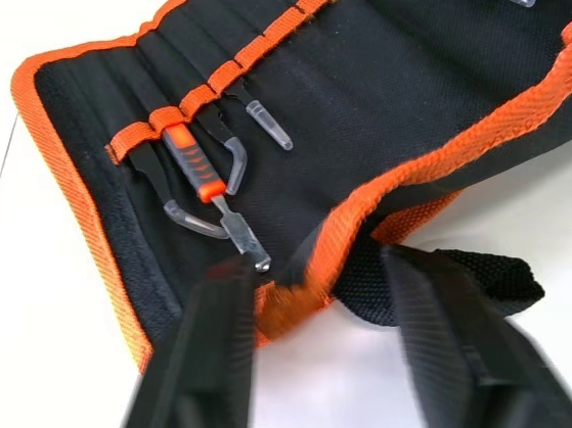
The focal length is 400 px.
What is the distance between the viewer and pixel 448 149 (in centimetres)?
9.1

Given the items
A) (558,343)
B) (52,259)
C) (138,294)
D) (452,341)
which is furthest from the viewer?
(52,259)

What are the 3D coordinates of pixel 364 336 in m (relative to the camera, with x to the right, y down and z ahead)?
(0.020, 0.032, 0.104)

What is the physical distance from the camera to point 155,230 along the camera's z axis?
0.126 meters

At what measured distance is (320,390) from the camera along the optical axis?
102 millimetres

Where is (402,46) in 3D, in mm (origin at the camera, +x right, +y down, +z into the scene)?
(39, -56, 135)

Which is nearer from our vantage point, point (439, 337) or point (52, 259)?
point (439, 337)

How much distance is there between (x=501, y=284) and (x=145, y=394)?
0.076m

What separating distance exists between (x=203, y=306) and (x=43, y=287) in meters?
0.103

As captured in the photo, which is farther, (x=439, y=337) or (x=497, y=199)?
(x=497, y=199)

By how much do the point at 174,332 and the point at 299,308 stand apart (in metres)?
0.040

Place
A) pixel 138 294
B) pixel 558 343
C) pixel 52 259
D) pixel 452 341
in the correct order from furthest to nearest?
pixel 52 259
pixel 138 294
pixel 558 343
pixel 452 341

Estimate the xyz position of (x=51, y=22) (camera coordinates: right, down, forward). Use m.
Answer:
(-0.130, -0.106, 0.221)

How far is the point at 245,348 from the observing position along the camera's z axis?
66mm

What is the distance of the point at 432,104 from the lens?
0.402ft

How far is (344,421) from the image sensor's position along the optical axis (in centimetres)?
9.8

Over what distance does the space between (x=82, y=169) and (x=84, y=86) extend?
0.042m

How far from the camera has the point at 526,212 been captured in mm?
107

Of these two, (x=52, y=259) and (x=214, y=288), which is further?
(x=52, y=259)

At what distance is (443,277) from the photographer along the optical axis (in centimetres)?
7.6

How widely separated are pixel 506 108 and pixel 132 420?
0.098 metres

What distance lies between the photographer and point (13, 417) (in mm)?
125

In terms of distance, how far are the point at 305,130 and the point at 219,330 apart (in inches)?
3.37
